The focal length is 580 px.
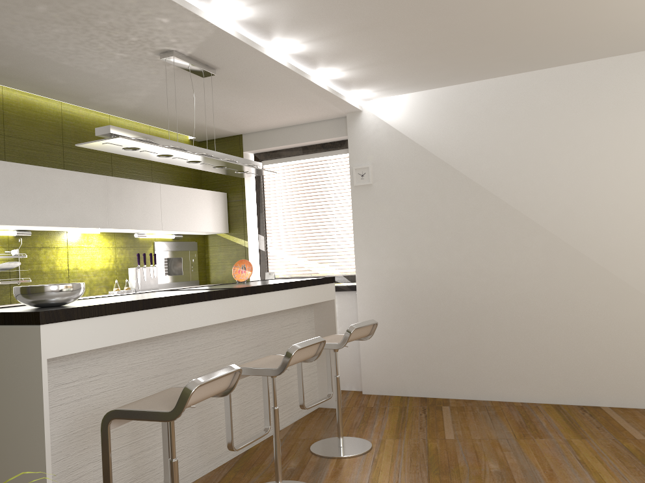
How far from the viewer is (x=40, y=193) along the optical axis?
4089 mm

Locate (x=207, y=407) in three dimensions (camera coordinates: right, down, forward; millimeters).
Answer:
(-722, 1039, 3598)

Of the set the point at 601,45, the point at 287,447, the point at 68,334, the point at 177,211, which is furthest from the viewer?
the point at 177,211

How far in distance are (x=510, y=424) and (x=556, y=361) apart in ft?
2.67

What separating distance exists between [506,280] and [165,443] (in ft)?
10.7

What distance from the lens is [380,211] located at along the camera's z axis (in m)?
5.36

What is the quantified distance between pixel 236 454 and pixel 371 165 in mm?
2838

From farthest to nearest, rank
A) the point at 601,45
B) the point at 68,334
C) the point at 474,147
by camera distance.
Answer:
the point at 474,147 > the point at 601,45 > the point at 68,334

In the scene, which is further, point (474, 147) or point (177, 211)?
point (177, 211)

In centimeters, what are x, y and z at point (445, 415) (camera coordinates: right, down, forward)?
(97, 138, 457)

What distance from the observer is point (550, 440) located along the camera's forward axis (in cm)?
383

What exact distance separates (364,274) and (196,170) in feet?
7.38

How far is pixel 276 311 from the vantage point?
405 centimetres

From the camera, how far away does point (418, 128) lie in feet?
17.1

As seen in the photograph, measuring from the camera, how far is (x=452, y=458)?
3586 millimetres

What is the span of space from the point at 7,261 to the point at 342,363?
3.06m

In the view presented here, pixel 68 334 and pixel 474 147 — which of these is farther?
pixel 474 147

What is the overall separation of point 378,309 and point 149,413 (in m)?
3.38

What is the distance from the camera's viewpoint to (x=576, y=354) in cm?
465

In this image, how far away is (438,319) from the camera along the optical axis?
202 inches

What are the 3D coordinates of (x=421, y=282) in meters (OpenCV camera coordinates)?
(0.89, 0.37, 5.19)

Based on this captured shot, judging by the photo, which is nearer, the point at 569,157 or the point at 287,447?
the point at 287,447

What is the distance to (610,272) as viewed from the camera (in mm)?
4548
